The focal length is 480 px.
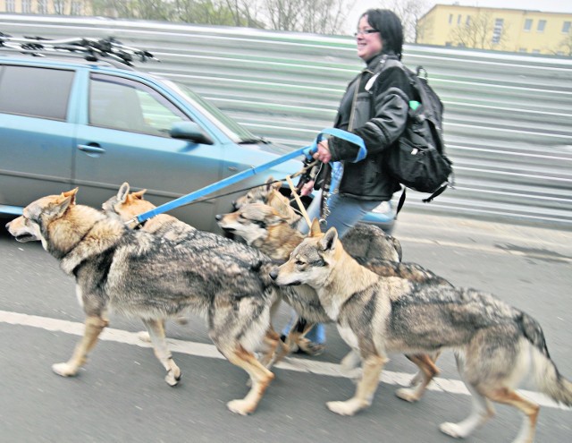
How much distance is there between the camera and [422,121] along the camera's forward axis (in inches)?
128

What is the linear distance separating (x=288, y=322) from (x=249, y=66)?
6557 millimetres

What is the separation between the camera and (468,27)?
26.3 m

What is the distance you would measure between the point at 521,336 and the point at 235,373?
1.89 m

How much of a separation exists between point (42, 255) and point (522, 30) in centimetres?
6016

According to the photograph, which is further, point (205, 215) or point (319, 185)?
point (205, 215)

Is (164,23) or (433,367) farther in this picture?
(164,23)

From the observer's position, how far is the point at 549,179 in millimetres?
9078

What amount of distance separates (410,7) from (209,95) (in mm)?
13281

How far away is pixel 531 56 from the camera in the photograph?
353 inches

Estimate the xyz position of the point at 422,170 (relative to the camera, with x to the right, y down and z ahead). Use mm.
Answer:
(933, -349, 3273)

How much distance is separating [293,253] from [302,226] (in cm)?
99

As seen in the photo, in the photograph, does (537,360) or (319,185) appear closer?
(537,360)

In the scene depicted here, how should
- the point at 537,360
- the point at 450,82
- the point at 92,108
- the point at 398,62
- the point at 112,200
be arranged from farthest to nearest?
the point at 450,82 > the point at 92,108 > the point at 112,200 > the point at 398,62 > the point at 537,360

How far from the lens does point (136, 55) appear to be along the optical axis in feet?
22.2

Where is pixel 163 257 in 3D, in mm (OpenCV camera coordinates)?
(-813, 237, 3164)

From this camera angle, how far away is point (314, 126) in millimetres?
9375

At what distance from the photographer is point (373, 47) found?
3396mm

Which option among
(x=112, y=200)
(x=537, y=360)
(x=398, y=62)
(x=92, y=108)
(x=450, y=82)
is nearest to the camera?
(x=537, y=360)

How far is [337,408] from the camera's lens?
3.06 metres

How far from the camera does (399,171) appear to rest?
332 cm

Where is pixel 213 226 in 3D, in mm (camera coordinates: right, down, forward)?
(-827, 61, 5430)

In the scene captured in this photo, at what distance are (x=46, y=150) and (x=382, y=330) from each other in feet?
13.5
